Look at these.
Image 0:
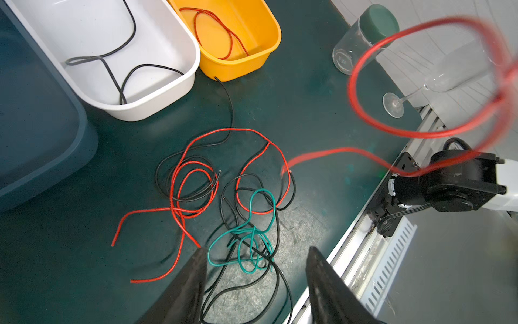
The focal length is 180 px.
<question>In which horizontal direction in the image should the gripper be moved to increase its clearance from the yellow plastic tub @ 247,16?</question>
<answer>right</answer>
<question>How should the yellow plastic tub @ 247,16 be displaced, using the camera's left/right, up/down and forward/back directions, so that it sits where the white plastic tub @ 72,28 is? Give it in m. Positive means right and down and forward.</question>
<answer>(-0.27, 0.09, -0.10)</answer>
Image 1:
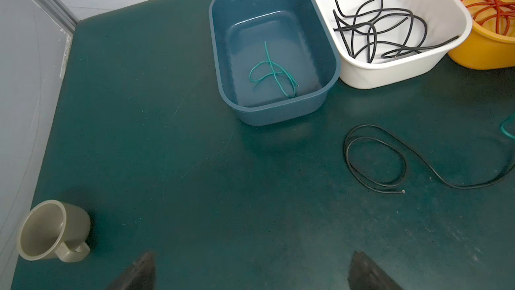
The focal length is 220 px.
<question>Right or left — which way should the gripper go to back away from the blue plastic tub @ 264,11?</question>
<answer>left</answer>
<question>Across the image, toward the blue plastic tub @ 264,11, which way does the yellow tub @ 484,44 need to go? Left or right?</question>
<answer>left</answer>
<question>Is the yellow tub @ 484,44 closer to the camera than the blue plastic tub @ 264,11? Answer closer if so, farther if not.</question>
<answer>closer</answer>
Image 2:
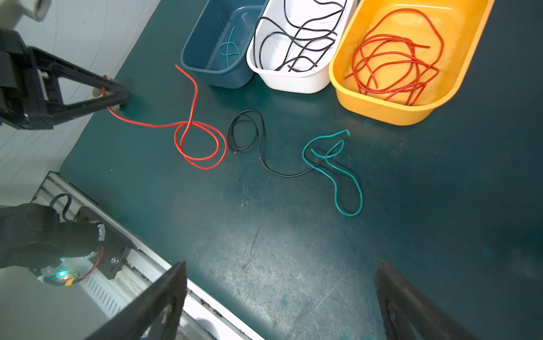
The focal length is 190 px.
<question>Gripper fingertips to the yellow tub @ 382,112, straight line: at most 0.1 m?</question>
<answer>No.</answer>
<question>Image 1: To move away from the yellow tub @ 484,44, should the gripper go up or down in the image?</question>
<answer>down</answer>
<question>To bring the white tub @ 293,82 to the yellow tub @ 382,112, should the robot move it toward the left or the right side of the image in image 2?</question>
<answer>right</answer>
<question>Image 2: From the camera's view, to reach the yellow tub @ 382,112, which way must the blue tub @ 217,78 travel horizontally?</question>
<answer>right</answer>
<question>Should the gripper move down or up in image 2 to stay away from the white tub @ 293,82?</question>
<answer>down</answer>
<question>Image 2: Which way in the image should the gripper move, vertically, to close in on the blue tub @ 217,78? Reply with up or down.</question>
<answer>up</answer>
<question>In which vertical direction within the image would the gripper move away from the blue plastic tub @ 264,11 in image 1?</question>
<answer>down</answer>
